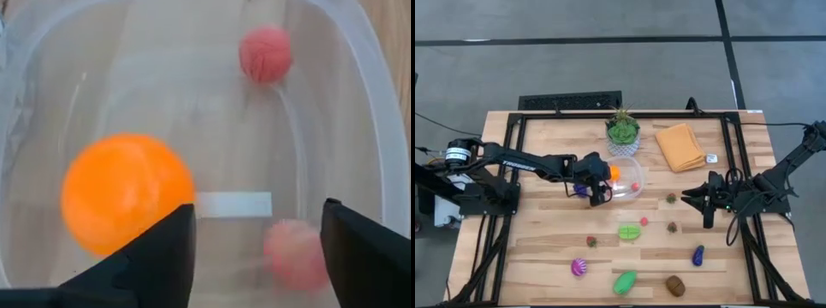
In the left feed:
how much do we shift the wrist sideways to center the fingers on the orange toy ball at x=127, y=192 I need to move sideways to line up with the orange toy ball at x=127, y=192, and the move is 4.5cm to the left.
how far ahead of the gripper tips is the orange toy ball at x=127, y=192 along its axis The orange toy ball at x=127, y=192 lies ahead of the gripper tips, along the gripper axis, by 2.4cm.
